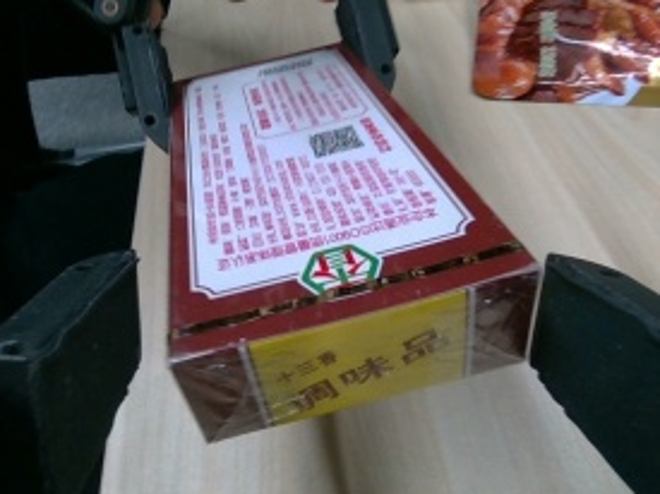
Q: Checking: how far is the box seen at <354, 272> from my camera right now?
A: approximately 94 millimetres
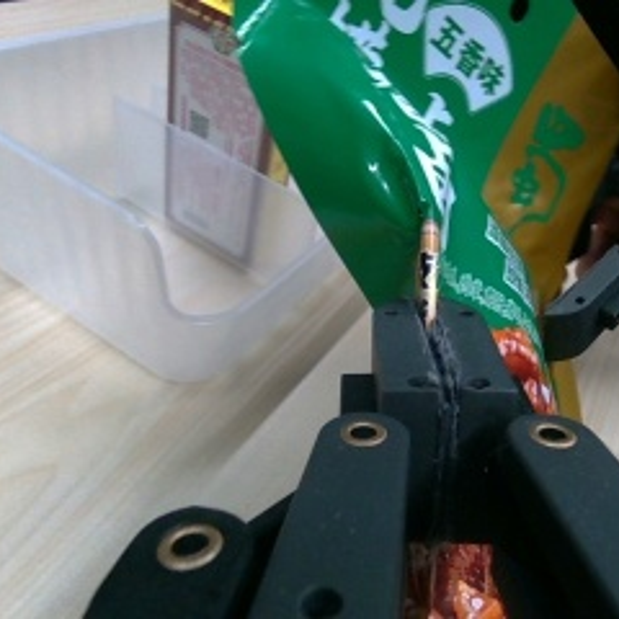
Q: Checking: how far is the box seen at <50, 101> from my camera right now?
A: approximately 259 millimetres
